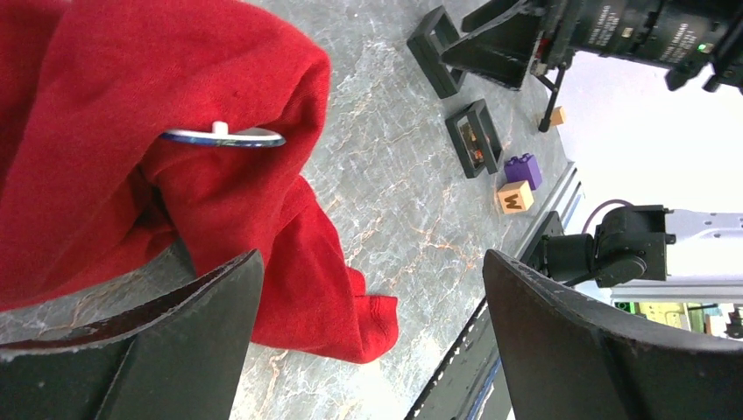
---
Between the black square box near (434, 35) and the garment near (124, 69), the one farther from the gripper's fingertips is the black square box.
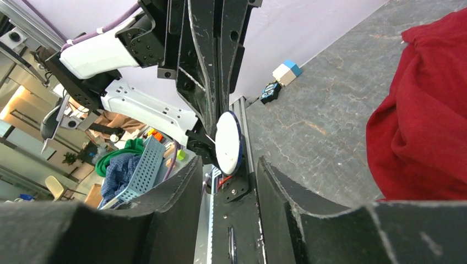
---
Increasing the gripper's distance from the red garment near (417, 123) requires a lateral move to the left.
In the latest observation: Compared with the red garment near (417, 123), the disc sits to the left in the photo.
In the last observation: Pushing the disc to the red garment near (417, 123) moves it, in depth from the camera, farther
